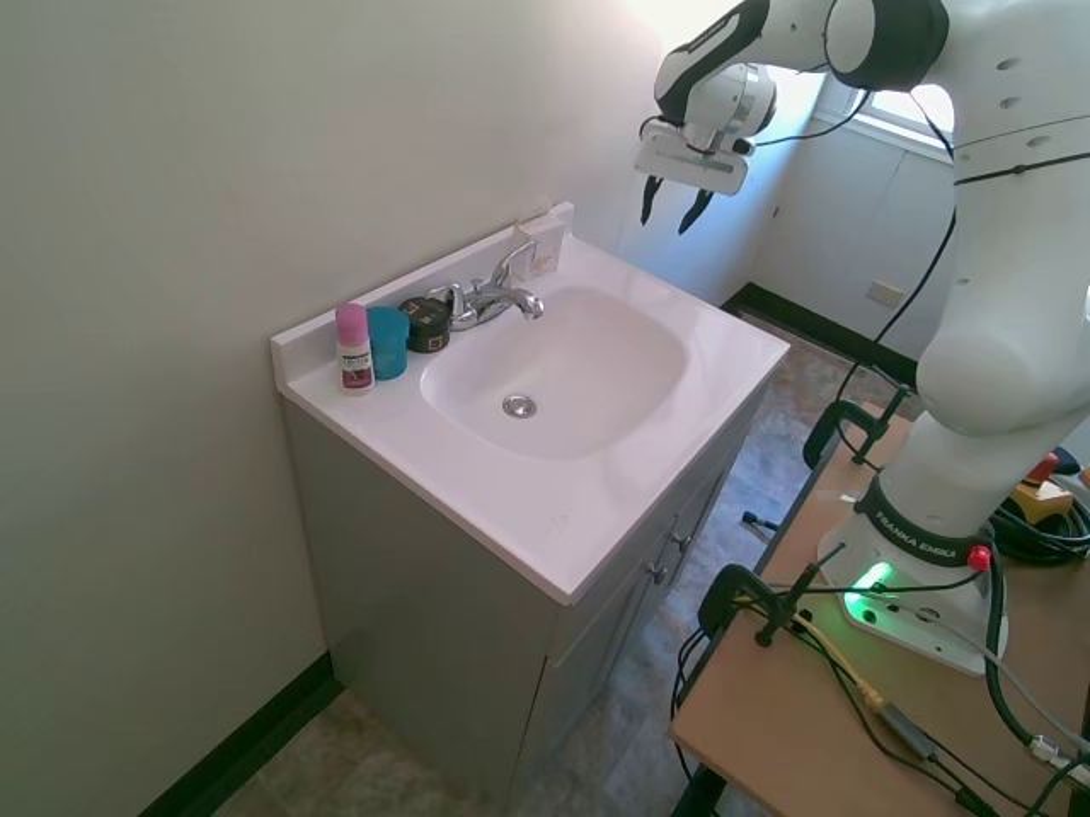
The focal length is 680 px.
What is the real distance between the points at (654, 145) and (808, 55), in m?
0.363
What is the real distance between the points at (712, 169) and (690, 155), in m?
0.047
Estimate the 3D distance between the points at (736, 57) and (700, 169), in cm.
31.9
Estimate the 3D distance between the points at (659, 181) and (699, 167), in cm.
6.8
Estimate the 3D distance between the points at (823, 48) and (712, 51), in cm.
15.0
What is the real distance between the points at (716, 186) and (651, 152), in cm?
13.3
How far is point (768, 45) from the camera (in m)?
0.793
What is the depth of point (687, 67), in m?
0.910
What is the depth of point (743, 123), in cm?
97.8
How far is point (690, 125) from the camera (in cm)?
99.0
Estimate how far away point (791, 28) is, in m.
0.766
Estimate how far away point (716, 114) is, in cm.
96.7
